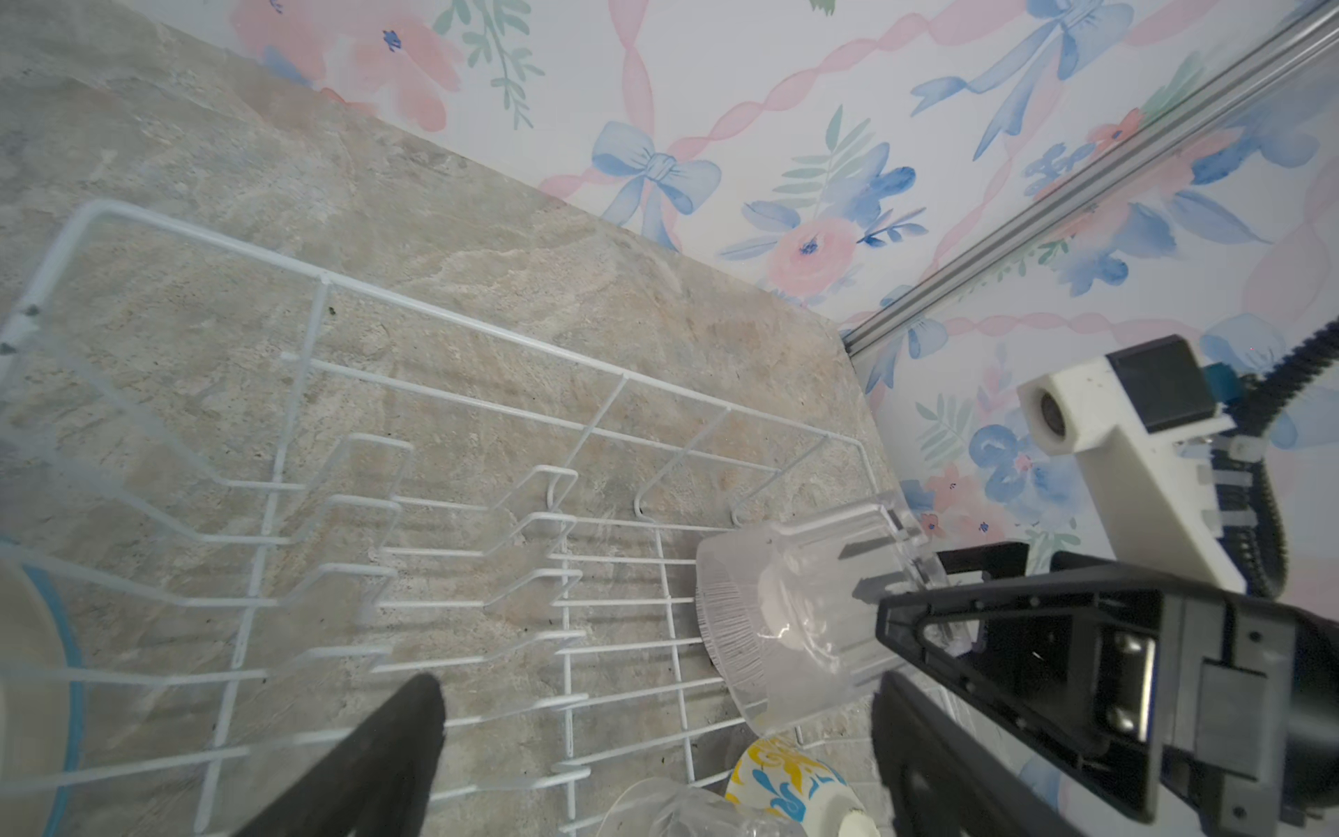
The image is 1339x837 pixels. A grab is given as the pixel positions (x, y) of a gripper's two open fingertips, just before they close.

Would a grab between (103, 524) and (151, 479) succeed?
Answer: Yes

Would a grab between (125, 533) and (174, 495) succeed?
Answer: Yes

